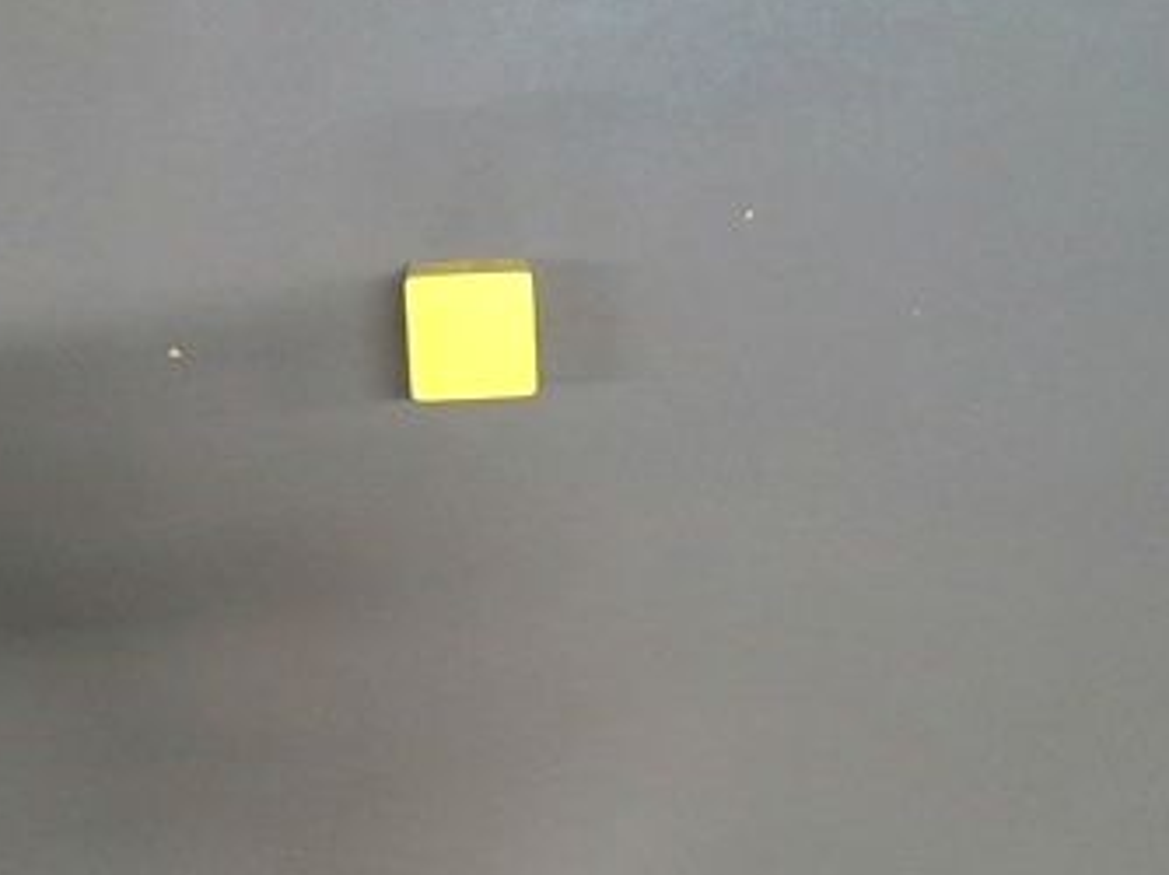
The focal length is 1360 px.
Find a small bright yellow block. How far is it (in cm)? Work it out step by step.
Location: (474, 323)
Edge pixels: (467, 264), (476, 397)
Size in pixels = sqrt((476 - 467)^2 + (397 - 264)^2) = 133 px
True size ≈ 5.2 cm
Depth = focal length * true size / size in pixels = 1360 * 5.2 / 133 = 53.2 cm
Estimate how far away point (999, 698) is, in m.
0.599
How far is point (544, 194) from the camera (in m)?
0.558
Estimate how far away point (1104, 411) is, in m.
0.567
